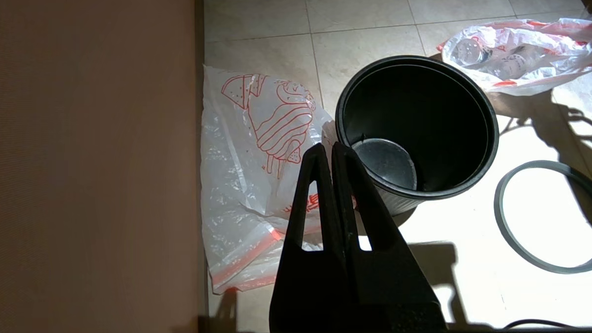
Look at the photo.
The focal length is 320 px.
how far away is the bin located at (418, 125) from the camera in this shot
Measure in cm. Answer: 67.5 cm
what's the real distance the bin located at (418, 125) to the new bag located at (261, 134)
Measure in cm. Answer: 33.0 cm
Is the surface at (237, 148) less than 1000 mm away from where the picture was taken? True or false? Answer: true
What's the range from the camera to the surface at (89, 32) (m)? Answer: 0.293 m
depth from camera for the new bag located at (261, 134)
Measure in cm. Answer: 64.8 cm
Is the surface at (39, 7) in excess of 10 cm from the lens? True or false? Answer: true
